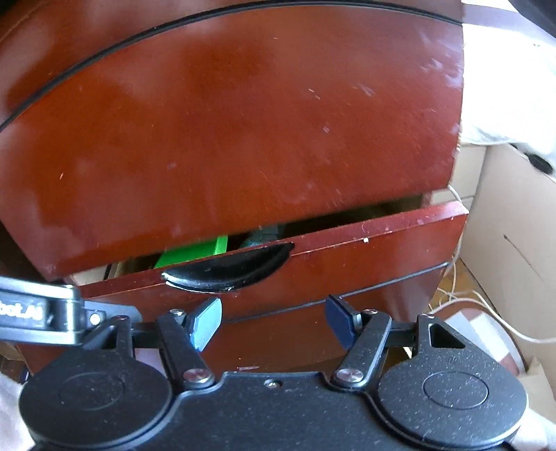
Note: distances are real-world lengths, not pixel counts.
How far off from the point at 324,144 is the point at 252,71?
0.053m

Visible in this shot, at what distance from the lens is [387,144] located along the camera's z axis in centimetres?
13.2

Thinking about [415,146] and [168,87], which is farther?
[415,146]

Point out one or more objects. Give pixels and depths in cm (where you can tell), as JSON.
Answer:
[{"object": "teal bottle", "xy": [264, 236]}, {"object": "white cable", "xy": [480, 300]}, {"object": "striped cloth", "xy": [480, 322], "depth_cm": 46.4}, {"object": "green box", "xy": [195, 251]}, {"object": "cardboard box", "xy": [514, 243]}, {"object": "black handle", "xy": [229, 265]}]

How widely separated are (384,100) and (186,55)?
0.333 feet

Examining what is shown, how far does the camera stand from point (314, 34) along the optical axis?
0.294ft

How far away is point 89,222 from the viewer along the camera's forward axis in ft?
0.430

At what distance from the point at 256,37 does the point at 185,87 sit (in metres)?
0.040

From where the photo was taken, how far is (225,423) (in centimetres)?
4.2

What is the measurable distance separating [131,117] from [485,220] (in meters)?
0.717

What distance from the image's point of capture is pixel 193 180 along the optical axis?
0.428ft

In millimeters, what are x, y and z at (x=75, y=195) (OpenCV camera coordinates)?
(-117, -27, 118)

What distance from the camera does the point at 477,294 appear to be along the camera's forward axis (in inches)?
20.64

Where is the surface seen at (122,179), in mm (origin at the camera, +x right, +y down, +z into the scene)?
(-82, -34, 120)

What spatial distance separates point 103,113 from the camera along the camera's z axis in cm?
9.6

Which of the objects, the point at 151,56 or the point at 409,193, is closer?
the point at 151,56

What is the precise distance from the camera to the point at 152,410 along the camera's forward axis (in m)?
0.042
